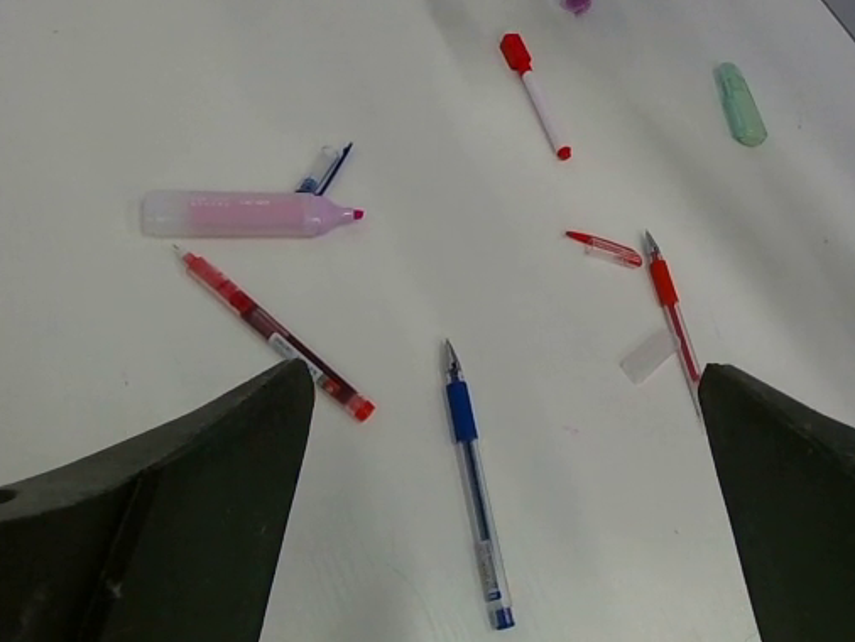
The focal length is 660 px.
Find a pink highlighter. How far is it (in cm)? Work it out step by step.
Location: (171, 213)
Edge pixels: (142, 214), (362, 214)
Apparent span = 362 - 142 = 220 px
True span ~ 10.4 cm
Distance from the camera = focal length * true span / apparent span = 660 * 10.4 / 220 = 31.2 cm
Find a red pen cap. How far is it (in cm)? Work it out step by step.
Location: (516, 56)
Edge pixels: (506, 34), (525, 72)
Apparent span = sqrt((525 - 506)**2 + (72 - 34)**2) = 42 px
True span ~ 3.1 cm
Distance from the camera = focal length * true span / apparent span = 660 * 3.1 / 42 = 48.7 cm
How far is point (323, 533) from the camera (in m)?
0.277
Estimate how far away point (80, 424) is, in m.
0.264
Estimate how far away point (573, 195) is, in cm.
42.5
